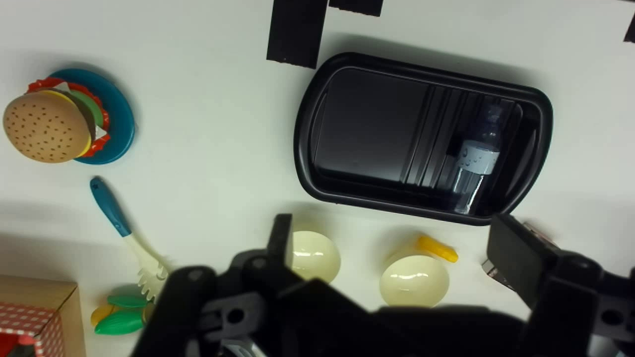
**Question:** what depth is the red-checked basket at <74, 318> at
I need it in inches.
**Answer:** Approx. 18.0 in.

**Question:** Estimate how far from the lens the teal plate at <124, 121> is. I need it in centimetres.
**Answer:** Approx. 36.5 cm.

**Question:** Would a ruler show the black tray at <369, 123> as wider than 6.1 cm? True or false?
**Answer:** True.

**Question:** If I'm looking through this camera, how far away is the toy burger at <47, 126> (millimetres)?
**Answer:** Approx. 314 mm.

